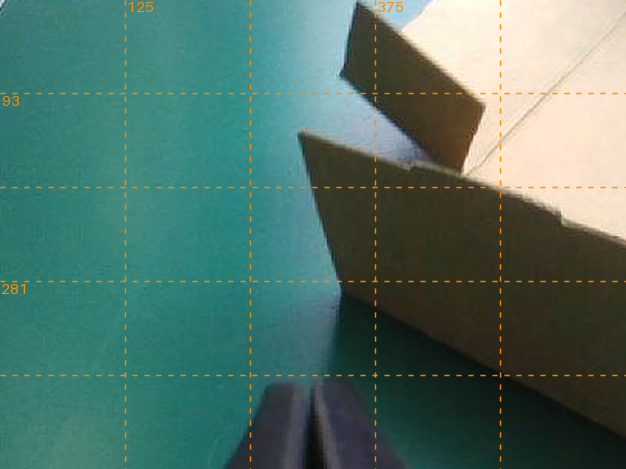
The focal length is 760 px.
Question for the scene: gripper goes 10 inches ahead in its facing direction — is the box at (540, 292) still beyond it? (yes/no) No.
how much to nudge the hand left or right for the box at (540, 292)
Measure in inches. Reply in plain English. The left-right offset of the box at (540, 292) with respect to the end effector is 3.4 inches to the right.
